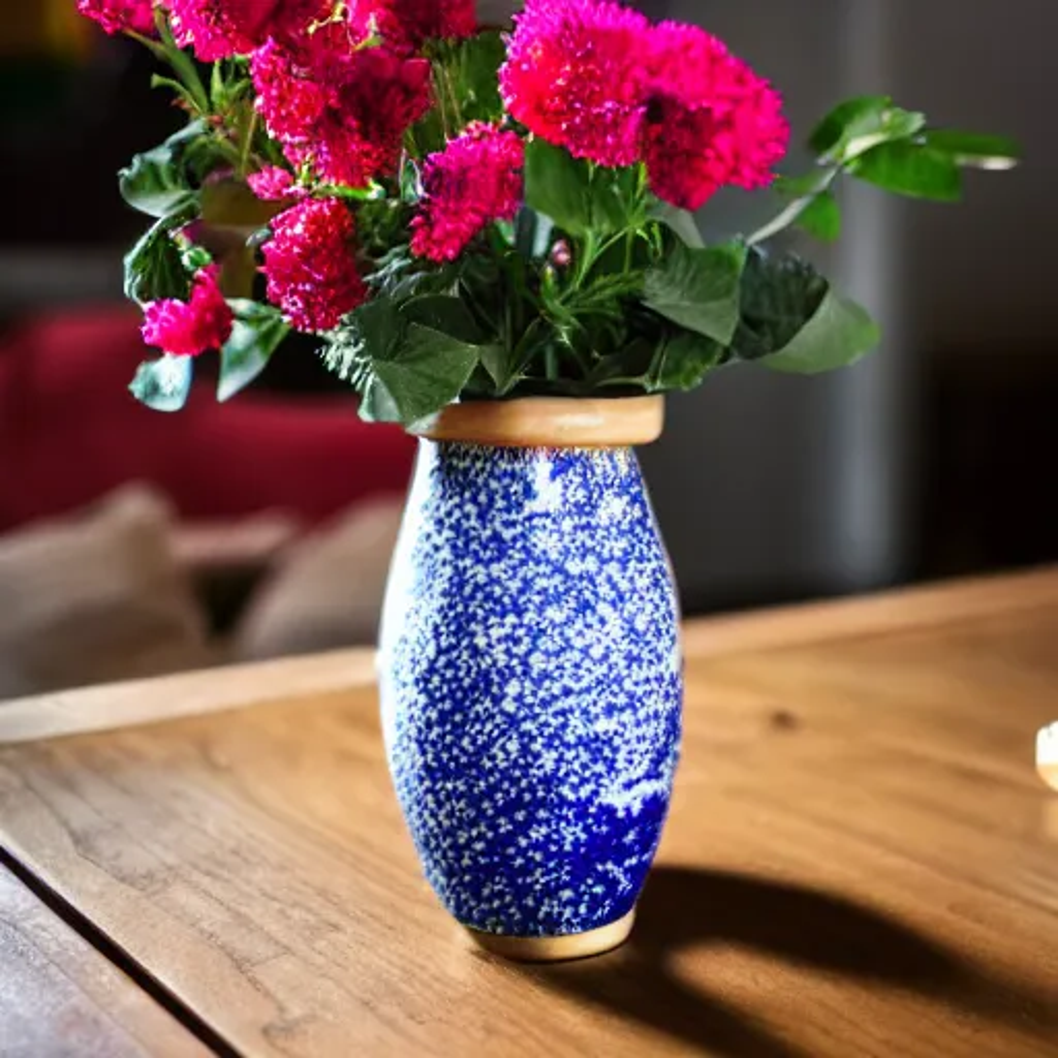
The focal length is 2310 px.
<question>Of the pink flower at [707, 118] and the beige cushion at [325, 587], which lies nearer to the camera?</question>
<answer>pink flower</answer>
<question>Tell me the distance from the viewpoint to the blue and white speckled vase at [534, 672]. (in inches) Number only.</question>
<answer>41.9</answer>
<question>Estimate the distance from the camera to the tan vase rim at [550, 422]. (in inches) Number only.</question>
<answer>41.8</answer>
<question>the depth at the spot at [625, 191]? (in inches) Number only.</question>
<answer>39.4</answer>
<question>How much distance lies between the blue and white speckled vase at [534, 672] and the pink flower at [707, 118], point to point? (in inches) Number only.</question>
<answer>10.5</answer>
<question>What's the range from the camera to the spot at [587, 403]? (in inches) Number only.</question>
<answer>42.1</answer>
<question>How far does the tan vase rim at [550, 422] sit from the beige cushion at [325, 587]? (in inches) Number only.</question>
<answer>56.3</answer>
